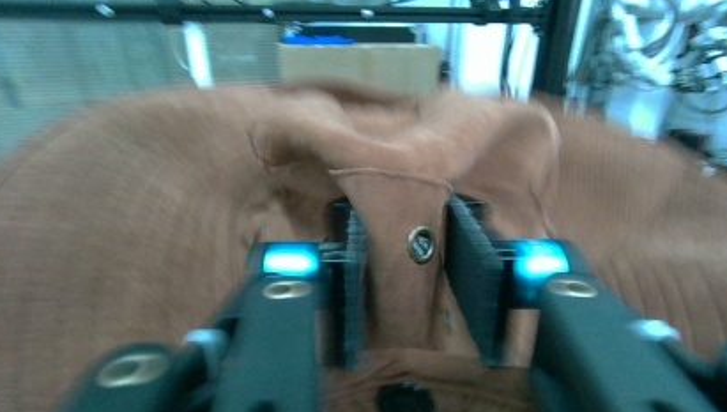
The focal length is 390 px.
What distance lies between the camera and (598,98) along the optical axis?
2.69 m

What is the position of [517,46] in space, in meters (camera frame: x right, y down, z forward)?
(0.472, -0.489, 1.173)

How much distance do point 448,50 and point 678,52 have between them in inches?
69.41

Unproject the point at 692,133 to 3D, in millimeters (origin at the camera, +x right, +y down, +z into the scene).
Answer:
(2318, -511, 2684)

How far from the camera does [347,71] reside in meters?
1.47

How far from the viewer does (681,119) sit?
2.80m

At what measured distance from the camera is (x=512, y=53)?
3.807 feet

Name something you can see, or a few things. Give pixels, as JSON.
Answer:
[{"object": "metal rivet", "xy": [421, 244]}, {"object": "hat", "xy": [121, 216]}]

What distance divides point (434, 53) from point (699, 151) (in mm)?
2246

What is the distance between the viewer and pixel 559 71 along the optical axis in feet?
3.88

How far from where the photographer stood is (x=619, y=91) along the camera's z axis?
2.59m

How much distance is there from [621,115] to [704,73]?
465 mm

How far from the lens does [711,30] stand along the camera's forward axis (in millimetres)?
2372

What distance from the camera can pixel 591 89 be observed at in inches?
106.60
